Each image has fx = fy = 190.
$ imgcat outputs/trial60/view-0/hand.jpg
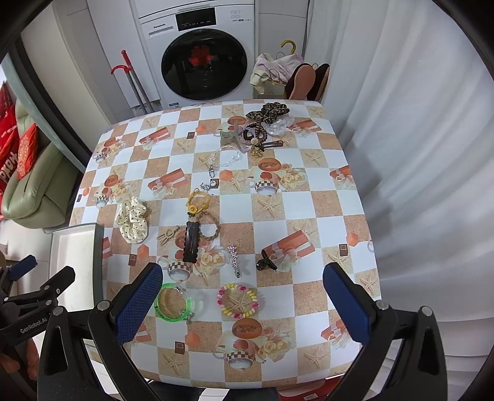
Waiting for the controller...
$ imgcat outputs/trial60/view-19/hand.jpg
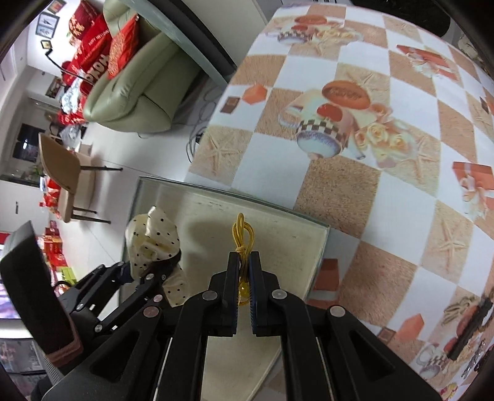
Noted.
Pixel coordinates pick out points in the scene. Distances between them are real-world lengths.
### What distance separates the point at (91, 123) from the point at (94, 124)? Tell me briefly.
Close to 0.269 m.

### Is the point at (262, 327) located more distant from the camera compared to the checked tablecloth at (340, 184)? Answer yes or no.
No

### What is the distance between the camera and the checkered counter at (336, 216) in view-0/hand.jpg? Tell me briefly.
The depth is 0.376 m.

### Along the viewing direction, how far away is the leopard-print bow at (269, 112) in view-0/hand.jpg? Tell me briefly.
I'd estimate 0.462 m.

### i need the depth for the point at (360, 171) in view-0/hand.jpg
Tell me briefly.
Roughly 0.597 m.

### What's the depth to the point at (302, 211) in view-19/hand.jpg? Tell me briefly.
The depth is 0.160 m.

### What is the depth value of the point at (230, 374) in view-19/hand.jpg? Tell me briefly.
Its depth is about 0.159 m.

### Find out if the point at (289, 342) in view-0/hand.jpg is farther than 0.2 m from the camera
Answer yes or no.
Yes

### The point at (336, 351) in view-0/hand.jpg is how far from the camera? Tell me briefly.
The point at (336, 351) in view-0/hand.jpg sits about 0.257 m away.

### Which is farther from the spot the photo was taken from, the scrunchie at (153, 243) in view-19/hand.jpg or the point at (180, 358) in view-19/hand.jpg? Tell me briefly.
The scrunchie at (153, 243) in view-19/hand.jpg is deeper.

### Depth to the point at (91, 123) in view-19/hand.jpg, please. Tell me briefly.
It's about 2.061 m away.

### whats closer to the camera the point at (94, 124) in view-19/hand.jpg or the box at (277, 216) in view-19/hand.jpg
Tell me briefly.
The box at (277, 216) in view-19/hand.jpg, it seems.

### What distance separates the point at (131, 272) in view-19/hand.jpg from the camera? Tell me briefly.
Approximately 0.147 m.

